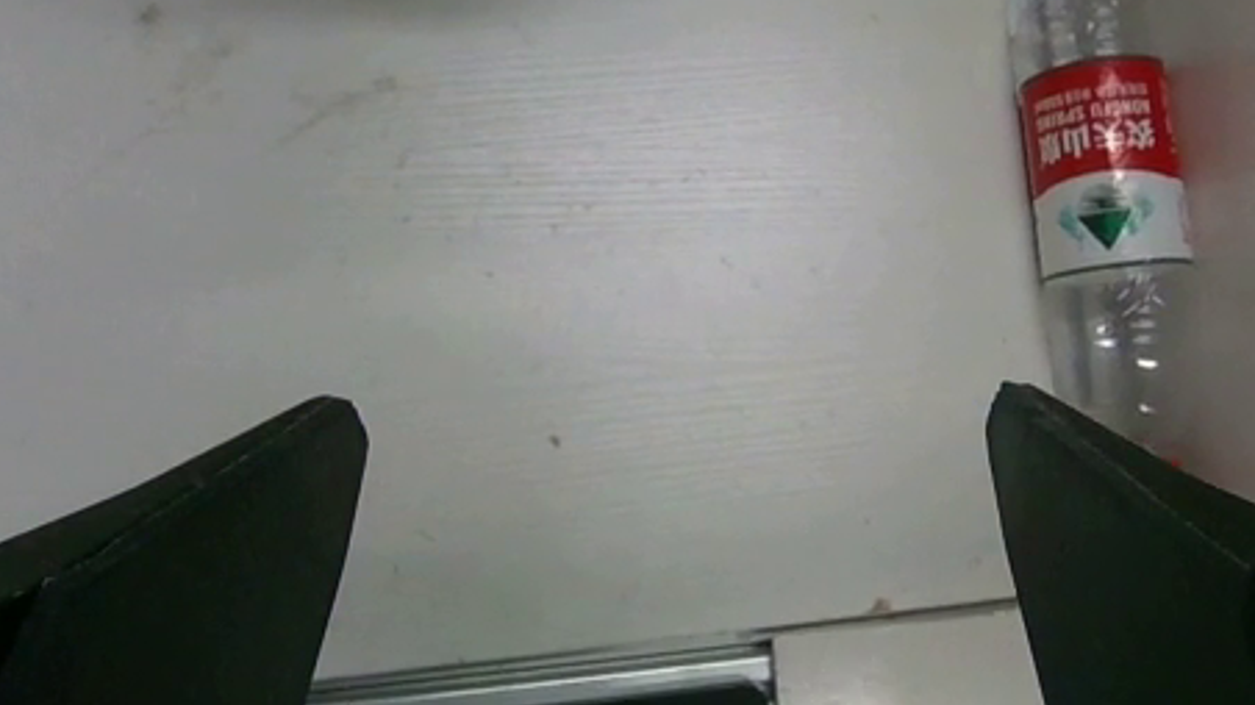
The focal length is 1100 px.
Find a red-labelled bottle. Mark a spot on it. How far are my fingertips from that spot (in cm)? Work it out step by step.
Where the fingertips would meet: at (672, 416), depth: about 14.9 cm
Red-labelled bottle: at (1098, 115), depth: about 46.2 cm
Ahead = object depth - fingertip depth = 46.2 - 14.9 = 31.3 cm
Right of the fingertips: about 16.9 cm
Down from the fingertips: about -8.6 cm
Distance = sqrt(ahead^2 + right^2 + down^2) = sqrt(31.3^2 + 16.9^2 + (-8.6)^2) = 36.6 cm
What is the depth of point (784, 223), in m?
0.47
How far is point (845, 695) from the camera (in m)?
0.45
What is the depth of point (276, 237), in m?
0.44
